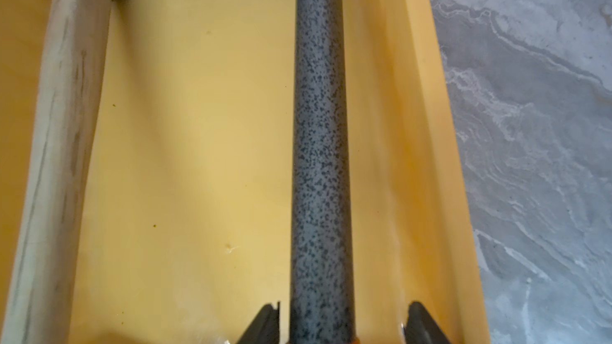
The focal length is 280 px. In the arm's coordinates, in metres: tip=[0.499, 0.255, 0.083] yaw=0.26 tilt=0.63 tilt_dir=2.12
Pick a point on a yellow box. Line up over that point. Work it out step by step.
Yellow box: pixel (203, 133)
Spot straight below the gripper: (346, 320)
Error right in the image ≈ -0.099 m
Error up in the image ≈ 0.076 m
Image right, in the arm's axes = (cos(yaw), sin(yaw)) = (cos(0.26), sin(0.26)) = (0.966, 0.257)
Image up, in the arm's axes = (-sin(yaw), cos(yaw)) = (-0.257, 0.966)
Move = error right * image right + error up * image up = -0.099 * (0.966, 0.257) + 0.076 * (-0.257, 0.966) = (-0.115, 0.048) m
New position = tip + move = (0.499, 0.255) + (-0.115, 0.048) = (0.384, 0.303) m
Distance to move = sqrt((-0.115)^2 + 0.048^2) = 0.125 m
Lined up already (within 0.02 m)? 0.125 >= 0.02, so no
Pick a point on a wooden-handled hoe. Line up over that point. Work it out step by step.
Wooden-handled hoe: pixel (57, 133)
Spot straight below the gripper: (346, 320)
Error right in the image ≈ -0.146 m
Error up in the image ≈ 0.068 m
Image right, in the arm's axes = (cos(yaw), sin(yaw)) = (cos(0.26), sin(0.26)) = (0.966, 0.257)
Image up, in the arm's axes = (-sin(yaw), cos(yaw)) = (-0.257, 0.966)
Move = error right * image right + error up * image up = -0.146 * (0.966, 0.257) + 0.068 * (-0.257, 0.966) = (-0.159, 0.028) m
New position = tip + move = (0.499, 0.255) + (-0.159, 0.028) = (0.340, 0.283) m
Distance to move = sqrt((-0.159)^2 + 0.028^2) = 0.161 m
Lined up already (within 0.02 m)? 0.161 >= 0.02, so no
